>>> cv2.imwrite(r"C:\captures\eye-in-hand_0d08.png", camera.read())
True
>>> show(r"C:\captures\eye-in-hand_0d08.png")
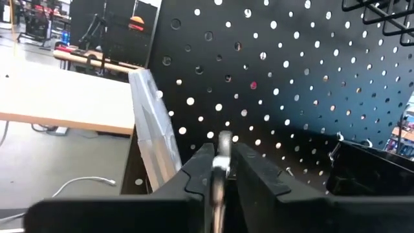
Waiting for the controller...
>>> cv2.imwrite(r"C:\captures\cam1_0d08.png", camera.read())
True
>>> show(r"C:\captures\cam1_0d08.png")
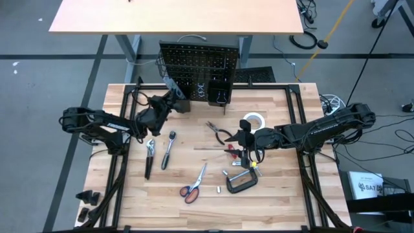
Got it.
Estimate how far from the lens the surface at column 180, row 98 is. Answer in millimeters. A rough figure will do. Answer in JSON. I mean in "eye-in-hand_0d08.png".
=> {"answer_mm": 163}
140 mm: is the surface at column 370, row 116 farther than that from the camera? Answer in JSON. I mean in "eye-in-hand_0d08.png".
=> {"answer": true}
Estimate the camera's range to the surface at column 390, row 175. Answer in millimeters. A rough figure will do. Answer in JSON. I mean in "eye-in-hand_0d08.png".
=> {"answer_mm": 191}
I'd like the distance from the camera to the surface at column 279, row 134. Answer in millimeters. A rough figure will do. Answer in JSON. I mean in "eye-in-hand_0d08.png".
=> {"answer_mm": 205}
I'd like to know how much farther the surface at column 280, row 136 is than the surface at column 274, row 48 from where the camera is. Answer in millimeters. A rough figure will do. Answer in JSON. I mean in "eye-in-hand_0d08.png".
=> {"answer_mm": 30}
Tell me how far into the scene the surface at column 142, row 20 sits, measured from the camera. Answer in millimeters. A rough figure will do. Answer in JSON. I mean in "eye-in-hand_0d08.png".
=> {"answer_mm": 2138}
